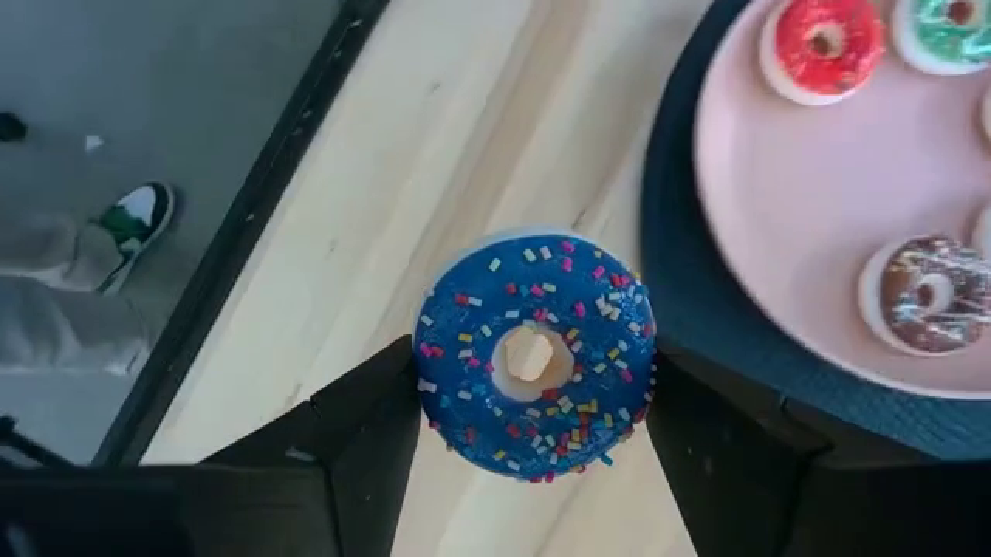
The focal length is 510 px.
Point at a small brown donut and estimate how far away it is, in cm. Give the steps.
Position in the image: (926, 276)
Endpoints: (925, 237), (925, 355)
Span in pixels = 355 - 237 = 118 px
True span ≈ 4.9 cm
Distance from the camera = focal length × true span / span in pixels = 510 × 4.9 / 118 = 21.2 cm
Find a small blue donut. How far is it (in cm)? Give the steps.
Position in the image: (542, 280)
Endpoints: (534, 235), (534, 480)
Span in pixels = 480 - 235 = 245 px
True span ≈ 4.5 cm
Distance from the camera = focal length × true span / span in pixels = 510 × 4.5 / 245 = 9.4 cm
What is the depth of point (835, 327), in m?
0.213
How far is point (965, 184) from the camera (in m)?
0.219
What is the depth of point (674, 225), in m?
0.230
